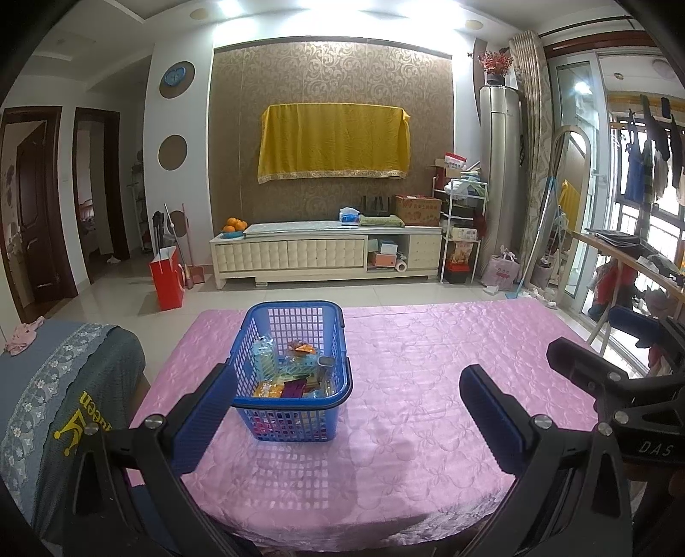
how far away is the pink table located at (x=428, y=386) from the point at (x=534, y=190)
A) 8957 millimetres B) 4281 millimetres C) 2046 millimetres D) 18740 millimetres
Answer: C
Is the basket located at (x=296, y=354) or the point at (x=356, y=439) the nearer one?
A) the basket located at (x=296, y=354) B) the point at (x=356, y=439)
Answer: B
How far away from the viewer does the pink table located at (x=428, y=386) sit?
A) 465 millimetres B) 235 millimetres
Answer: A
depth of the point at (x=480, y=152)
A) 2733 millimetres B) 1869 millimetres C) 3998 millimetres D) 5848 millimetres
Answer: B
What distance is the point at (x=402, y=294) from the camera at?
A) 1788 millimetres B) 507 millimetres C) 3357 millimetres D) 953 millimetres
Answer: A
